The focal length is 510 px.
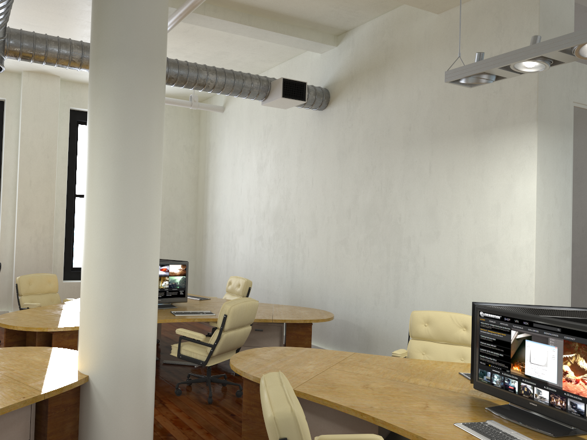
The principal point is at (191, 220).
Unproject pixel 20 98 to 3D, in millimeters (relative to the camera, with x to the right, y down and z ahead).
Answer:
(-3076, -2181, 9144)

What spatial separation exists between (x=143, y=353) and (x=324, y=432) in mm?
1277

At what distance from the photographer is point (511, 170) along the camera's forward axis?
4.76 m

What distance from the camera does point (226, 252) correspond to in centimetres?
957

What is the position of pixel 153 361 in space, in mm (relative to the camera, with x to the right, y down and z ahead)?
(-252, 937, 3371)

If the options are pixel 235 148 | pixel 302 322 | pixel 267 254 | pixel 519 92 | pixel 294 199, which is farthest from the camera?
pixel 235 148

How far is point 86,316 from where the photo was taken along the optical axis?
3258 mm

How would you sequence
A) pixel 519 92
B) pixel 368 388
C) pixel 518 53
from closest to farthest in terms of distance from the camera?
1. pixel 368 388
2. pixel 518 53
3. pixel 519 92

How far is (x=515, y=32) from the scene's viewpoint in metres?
4.77

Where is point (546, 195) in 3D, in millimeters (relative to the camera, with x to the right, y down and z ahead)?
(3212, -226, 4612)

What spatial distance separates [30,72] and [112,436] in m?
7.56

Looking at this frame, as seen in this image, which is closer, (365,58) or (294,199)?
(365,58)

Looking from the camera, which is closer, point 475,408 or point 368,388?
point 475,408

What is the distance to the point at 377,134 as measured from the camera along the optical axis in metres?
6.28

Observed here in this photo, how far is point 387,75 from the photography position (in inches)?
243

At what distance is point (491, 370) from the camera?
2931 mm

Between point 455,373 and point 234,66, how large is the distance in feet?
20.3

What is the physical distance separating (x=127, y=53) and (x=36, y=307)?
3.59 meters

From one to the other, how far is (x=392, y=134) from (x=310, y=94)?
4.50ft

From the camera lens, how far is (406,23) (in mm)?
5949

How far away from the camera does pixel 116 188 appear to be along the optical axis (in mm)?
3200

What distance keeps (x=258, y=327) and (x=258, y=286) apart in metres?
2.65

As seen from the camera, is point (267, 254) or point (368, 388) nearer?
point (368, 388)
